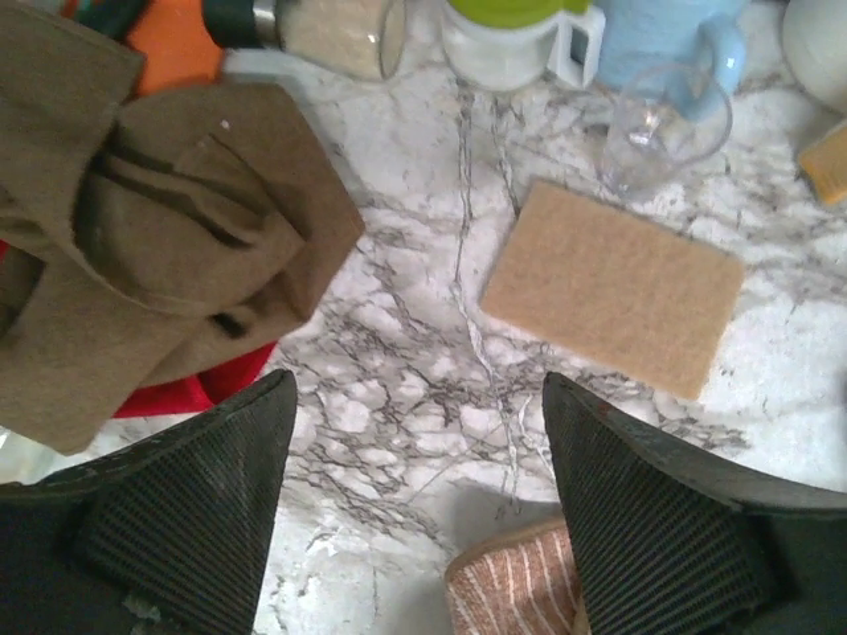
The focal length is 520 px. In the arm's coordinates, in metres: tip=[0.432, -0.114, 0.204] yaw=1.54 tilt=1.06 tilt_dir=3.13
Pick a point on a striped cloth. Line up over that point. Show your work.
Striped cloth: at (512, 585)
Going straight down, the gripper lands at: (428, 400)
Error right in the picture ≈ 0.047 m
Error up in the picture ≈ -0.104 m
Picture right, in the arm's axes = (cos(yaw), sin(yaw)) = (cos(1.54), sin(1.54)) = (0.031, 1.000)
Picture up, in the arm's axes = (-sin(yaw), cos(yaw)) = (-1.000, 0.031)
Move = error right * picture right + error up * picture up = 0.047 * (0.031, 1.000) + (-0.104) * (-1.000, 0.031) = (0.105, 0.044) m
Target = tip + move = (0.432, -0.114) + (0.105, 0.044) = (0.537, -0.070) m
Distance to move = sqrt(0.105^2 + 0.044^2) = 0.114 m
Already lined up (within 0.02 m)? 0.114 >= 0.02, so no
